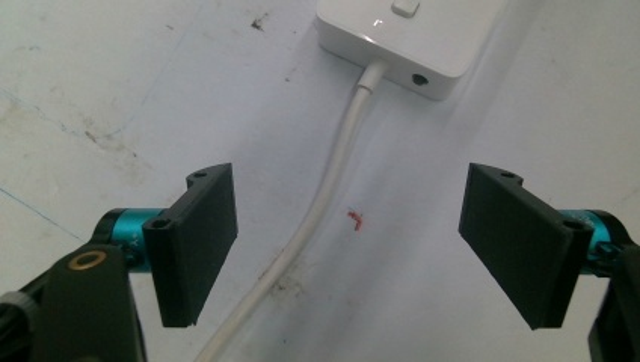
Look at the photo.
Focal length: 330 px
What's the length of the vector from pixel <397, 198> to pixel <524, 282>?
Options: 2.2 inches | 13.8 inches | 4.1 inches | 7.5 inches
4.1 inches
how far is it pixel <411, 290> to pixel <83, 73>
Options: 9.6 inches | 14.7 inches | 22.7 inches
9.6 inches
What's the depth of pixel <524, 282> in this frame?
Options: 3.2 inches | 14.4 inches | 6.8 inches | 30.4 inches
3.2 inches
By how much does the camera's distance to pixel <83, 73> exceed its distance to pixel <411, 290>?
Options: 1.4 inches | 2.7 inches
1.4 inches
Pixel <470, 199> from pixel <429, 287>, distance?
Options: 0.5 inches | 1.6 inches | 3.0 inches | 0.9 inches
3.0 inches
